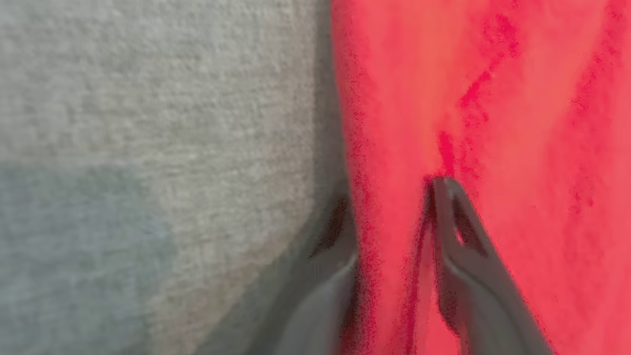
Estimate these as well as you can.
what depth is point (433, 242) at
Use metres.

0.096 metres.

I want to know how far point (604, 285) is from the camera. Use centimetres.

12.1 centimetres.

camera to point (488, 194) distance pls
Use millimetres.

104 millimetres.

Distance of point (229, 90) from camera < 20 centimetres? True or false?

True.

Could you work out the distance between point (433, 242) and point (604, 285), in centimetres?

6.4 centimetres.

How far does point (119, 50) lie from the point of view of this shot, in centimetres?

7.9 centimetres.

